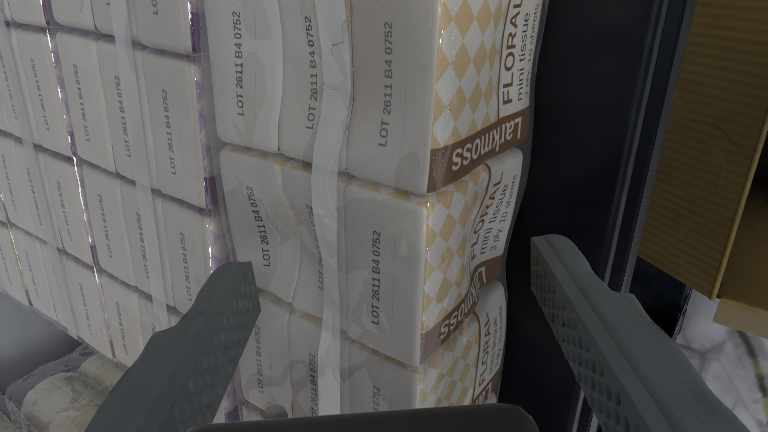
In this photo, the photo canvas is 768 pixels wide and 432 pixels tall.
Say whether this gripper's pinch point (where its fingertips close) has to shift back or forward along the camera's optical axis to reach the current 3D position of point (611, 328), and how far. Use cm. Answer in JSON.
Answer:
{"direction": "back", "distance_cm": 5.4}

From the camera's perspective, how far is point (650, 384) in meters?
0.097

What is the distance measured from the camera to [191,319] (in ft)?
0.441

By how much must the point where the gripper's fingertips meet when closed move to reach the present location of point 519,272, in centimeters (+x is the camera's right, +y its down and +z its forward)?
(4.7, 0.3, 3.9)

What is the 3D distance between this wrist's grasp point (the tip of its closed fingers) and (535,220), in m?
0.060

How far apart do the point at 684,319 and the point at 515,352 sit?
2.474ft

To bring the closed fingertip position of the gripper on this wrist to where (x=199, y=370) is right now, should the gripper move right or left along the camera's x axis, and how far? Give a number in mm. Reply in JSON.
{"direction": "left", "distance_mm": 41}

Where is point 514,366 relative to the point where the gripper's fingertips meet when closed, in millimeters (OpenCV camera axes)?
(49, 42, 55)

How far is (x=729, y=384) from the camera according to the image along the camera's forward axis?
2.773 ft

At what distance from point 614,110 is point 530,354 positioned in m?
0.097

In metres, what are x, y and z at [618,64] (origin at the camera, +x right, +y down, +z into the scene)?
(0.068, -0.044, 0.165)

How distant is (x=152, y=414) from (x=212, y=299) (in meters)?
0.044

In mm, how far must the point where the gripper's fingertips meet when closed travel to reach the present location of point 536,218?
60

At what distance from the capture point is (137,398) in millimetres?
107

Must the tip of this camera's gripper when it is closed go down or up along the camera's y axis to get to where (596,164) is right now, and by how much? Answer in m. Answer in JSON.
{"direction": "up", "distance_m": 0.033}

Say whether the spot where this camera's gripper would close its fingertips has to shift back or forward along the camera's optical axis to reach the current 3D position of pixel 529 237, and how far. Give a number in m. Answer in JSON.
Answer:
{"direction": "forward", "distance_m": 0.032}

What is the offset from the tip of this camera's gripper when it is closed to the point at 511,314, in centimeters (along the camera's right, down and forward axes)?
(4.6, 2.0, 4.7)

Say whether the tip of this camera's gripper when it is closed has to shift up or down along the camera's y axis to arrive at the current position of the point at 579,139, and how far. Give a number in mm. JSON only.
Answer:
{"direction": "up", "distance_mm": 41}

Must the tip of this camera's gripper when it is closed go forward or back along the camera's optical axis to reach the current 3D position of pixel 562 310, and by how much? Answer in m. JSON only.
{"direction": "back", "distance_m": 0.036}

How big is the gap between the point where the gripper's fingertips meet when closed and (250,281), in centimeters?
4.1
